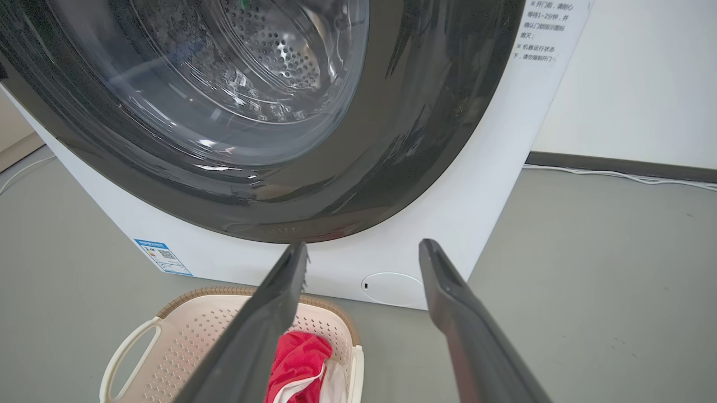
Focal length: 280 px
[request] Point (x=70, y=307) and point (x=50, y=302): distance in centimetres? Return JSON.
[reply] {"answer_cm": 6.1}
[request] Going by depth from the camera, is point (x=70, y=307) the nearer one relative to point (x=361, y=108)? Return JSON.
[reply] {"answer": false}
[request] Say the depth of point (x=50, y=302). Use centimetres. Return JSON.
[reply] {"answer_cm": 55.3}
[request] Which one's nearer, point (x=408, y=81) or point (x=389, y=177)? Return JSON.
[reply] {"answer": "point (x=408, y=81)"}
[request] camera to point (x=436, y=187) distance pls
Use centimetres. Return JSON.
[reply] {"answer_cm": 29.1}
